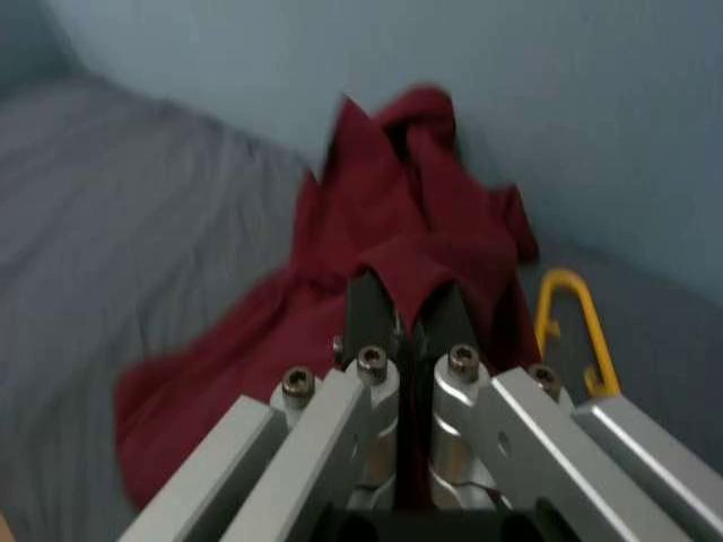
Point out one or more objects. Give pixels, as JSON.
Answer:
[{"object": "yellow hanger", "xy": [574, 322]}, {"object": "crumpled dark red garment", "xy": [384, 237]}]

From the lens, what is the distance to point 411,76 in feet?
1.636

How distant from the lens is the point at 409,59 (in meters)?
0.489

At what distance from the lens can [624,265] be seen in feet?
1.569

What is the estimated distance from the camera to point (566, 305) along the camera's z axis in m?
0.430

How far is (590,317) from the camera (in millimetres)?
399

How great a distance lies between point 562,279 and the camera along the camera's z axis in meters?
0.437
